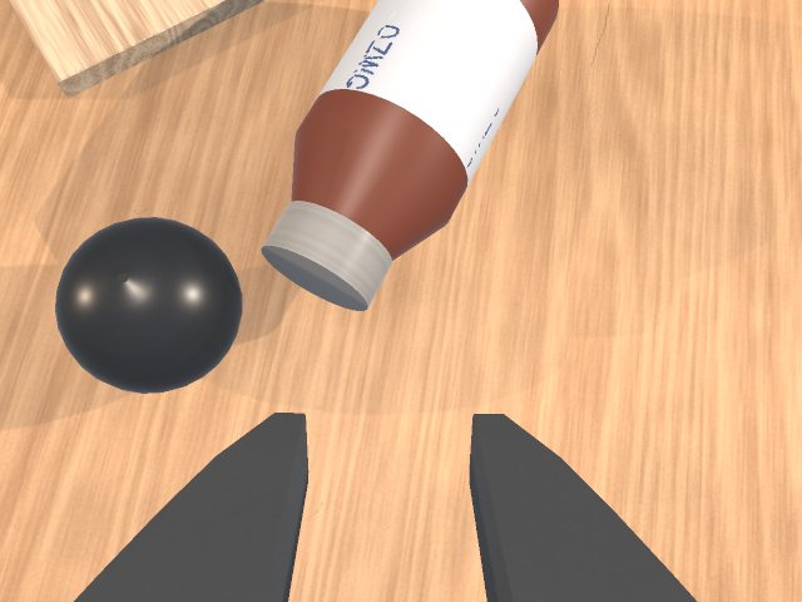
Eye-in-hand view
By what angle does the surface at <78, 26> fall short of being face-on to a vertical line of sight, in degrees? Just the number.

0

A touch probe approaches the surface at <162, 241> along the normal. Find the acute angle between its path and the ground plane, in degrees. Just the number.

55

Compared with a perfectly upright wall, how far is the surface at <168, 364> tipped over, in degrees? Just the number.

28

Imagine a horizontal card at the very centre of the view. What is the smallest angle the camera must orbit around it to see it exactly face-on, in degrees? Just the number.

17

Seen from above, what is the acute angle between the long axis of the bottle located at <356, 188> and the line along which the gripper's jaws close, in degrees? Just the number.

63

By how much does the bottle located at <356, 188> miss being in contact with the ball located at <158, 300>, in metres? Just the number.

0.008

